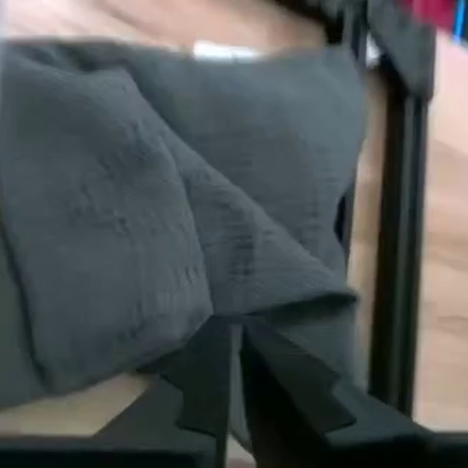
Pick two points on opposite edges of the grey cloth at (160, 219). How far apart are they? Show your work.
Actual size ≈ 17.2 cm
Endpoints: (1, 217), (334, 223)
Size in the image = √((334 - 1)² + (223 - 217)²) = 333 px
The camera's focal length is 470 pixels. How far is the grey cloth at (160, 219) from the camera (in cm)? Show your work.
Distance from the camera = focal length × actual size / size in the image = 470 × 17.2 / 333 = 24.3 cm
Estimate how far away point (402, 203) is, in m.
0.311
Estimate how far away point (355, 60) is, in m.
0.310
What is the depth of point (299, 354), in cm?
8.4
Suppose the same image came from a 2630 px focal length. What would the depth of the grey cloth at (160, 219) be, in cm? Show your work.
Distance from the camera = focal length × actual size / size in the image = 2630 × 17.2 / 333 = 135.8 cm
